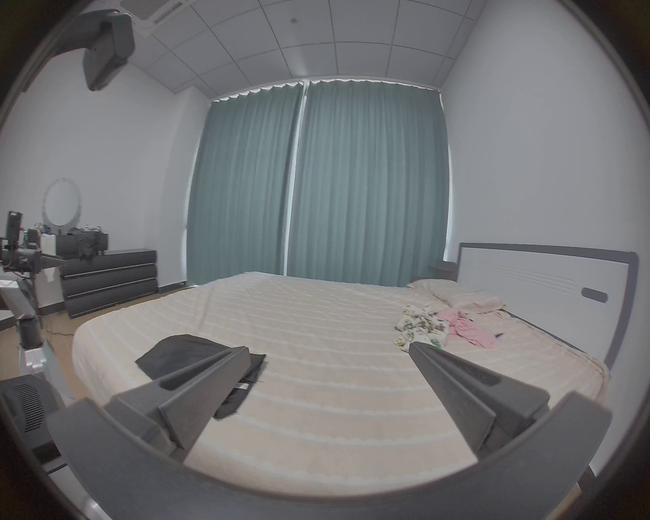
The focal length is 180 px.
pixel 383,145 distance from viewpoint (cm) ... 169
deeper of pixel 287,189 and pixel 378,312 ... pixel 287,189
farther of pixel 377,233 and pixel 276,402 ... pixel 377,233
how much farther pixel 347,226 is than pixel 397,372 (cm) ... 141
